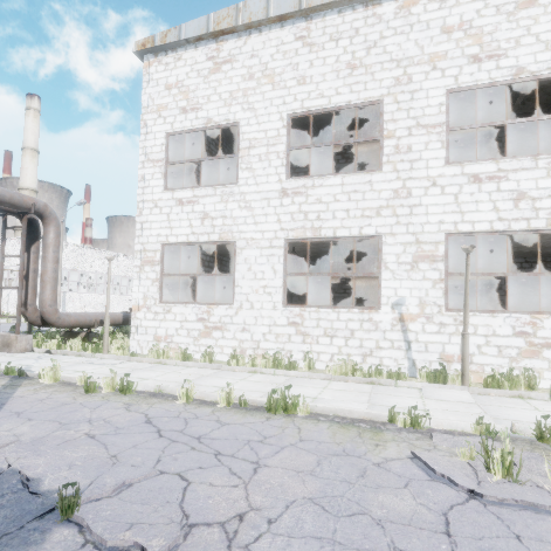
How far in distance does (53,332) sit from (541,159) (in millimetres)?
18309

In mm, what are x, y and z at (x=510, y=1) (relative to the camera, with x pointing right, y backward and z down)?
(6153, -10457, -7198)

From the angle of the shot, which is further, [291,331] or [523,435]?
[291,331]

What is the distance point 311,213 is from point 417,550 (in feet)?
31.4

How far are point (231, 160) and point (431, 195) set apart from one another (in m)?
13.0

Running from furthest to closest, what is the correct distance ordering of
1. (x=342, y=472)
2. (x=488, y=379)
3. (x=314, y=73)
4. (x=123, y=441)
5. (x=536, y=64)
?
1. (x=314, y=73)
2. (x=536, y=64)
3. (x=488, y=379)
4. (x=123, y=441)
5. (x=342, y=472)

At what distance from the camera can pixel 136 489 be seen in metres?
3.43

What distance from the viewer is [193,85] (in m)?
13.2

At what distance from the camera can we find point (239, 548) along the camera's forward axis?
2682 mm

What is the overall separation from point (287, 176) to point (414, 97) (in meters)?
4.14

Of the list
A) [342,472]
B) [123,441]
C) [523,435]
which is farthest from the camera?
[523,435]

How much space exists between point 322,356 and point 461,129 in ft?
24.0

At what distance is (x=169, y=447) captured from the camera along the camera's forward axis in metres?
4.52

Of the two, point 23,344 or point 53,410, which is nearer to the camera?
point 53,410

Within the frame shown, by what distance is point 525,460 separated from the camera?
4532mm

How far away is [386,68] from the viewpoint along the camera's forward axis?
11.3 m

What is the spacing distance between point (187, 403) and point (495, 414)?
5.46m

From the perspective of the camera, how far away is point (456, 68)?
35.1 ft

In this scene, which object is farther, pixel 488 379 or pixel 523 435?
pixel 488 379

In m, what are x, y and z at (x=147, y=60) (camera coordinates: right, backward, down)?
(-4.78, -13.90, -7.96)

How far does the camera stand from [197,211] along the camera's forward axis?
1272 cm

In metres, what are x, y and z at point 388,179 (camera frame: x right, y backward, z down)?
(3.19, -10.95, -2.71)

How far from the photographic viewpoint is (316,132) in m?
20.1
